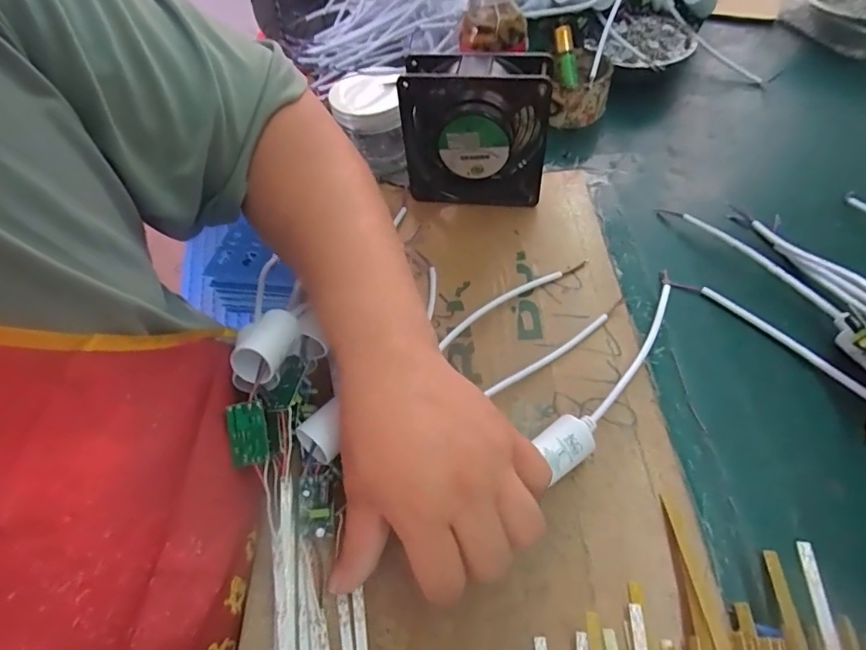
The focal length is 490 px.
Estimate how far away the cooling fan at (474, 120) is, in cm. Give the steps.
Edges: (401, 129), (548, 129)
True span ≈ 13.0 cm
Span in pixels = 548 − 401 = 147 px
Depth = focal length × true span / span in pixels = 490 × 13.0 / 147 = 43.3 cm
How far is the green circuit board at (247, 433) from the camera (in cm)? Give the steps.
Edges: (243, 401), (253, 465)
True span ≈ 3.8 cm
Span in pixels = √((253 − 243)² + (465 − 401)²) = 65 px
Depth = focal length × true span / span in pixels = 490 × 3.8 / 65 = 28.6 cm
